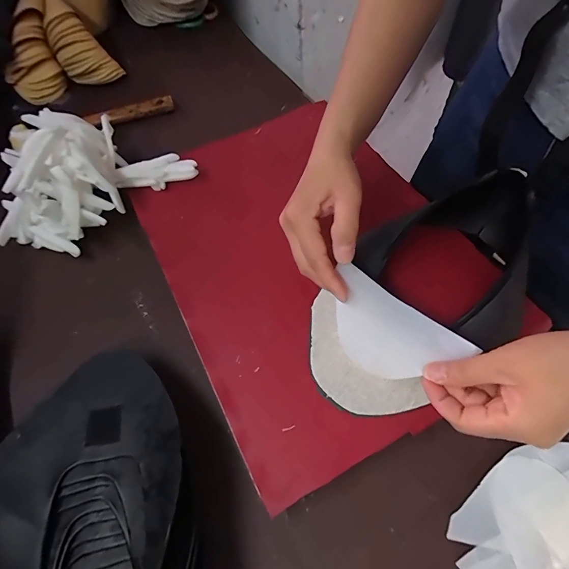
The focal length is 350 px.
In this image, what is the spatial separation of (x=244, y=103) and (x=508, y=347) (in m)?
0.781

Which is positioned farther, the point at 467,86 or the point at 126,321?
the point at 467,86

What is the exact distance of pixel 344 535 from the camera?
0.902ft

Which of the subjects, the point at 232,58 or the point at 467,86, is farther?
the point at 232,58

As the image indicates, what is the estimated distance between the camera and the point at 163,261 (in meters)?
0.388

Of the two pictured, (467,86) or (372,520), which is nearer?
(372,520)

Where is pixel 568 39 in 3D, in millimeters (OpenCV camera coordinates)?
(231, -198, 286)

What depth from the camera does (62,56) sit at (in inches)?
21.89

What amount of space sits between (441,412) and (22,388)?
1.230ft

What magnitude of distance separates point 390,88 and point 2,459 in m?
0.470

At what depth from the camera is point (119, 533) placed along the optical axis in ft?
0.895

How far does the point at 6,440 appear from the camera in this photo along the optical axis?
0.301 m

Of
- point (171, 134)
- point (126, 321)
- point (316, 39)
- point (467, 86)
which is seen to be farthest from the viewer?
point (171, 134)

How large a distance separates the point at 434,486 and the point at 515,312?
163 mm

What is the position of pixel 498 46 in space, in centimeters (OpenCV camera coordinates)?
(22.6, -25.1, 37.1)

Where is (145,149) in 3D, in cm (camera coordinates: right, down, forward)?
(-28.2, -27.4, 71.4)

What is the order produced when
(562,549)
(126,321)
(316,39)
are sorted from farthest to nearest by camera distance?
1. (316,39)
2. (126,321)
3. (562,549)

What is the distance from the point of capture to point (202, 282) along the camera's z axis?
0.376 meters

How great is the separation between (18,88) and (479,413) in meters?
0.788

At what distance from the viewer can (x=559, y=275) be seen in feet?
1.315

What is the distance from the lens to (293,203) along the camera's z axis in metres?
0.293

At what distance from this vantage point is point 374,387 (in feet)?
0.981

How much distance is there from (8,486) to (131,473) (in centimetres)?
9.8
